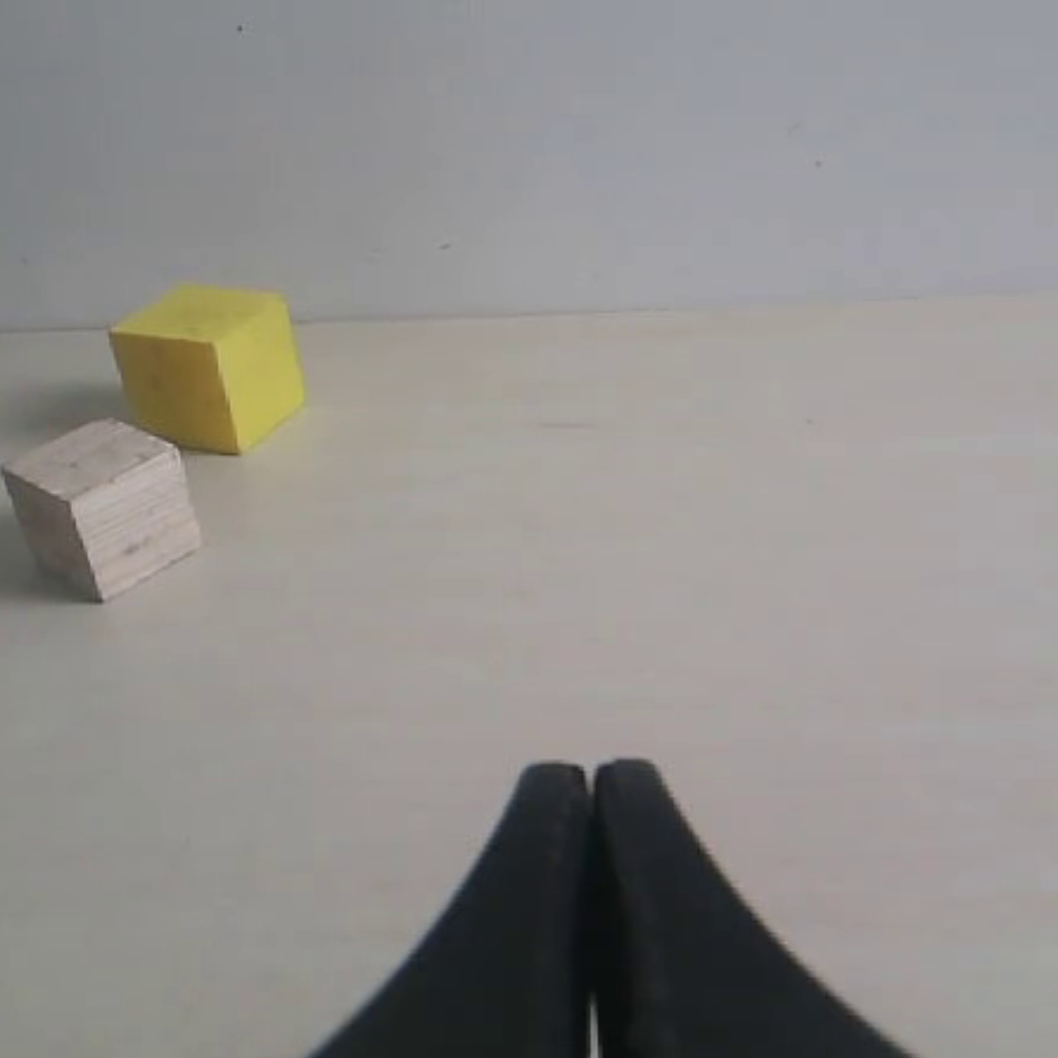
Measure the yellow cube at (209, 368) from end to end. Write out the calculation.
Physical span ~ 8.2 cm
Opposite edges: (127, 389), (295, 347)
Span in the image = sqrt((295 - 127)**2 + (389 - 347)**2) = 173 px
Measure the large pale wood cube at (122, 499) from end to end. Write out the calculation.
Physical span ~ 6.8 cm
Opposite edges: (30, 543), (180, 472)
Span in the image = sqrt((180 - 30)**2 + (543 - 472)**2) = 166 px
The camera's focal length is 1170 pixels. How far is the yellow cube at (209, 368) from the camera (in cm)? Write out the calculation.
Distance = focal length * physical span / span in the image = 1170 * 8.2 / 173 = 55.5 cm
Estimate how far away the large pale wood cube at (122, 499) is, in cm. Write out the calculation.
Distance = focal length * physical span / span in the image = 1170 * 6.8 / 166 = 47.9 cm
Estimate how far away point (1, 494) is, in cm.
55.3
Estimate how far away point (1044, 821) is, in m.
0.35
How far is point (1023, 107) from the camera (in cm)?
61.3
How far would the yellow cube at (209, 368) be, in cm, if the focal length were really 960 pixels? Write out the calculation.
Distance = focal length * physical span / span in the image = 960 * 8.2 / 173 = 45.5 cm
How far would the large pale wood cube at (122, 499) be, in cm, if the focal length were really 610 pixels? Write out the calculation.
Distance = focal length * physical span / span in the image = 610 * 6.8 / 166 = 25.0 cm
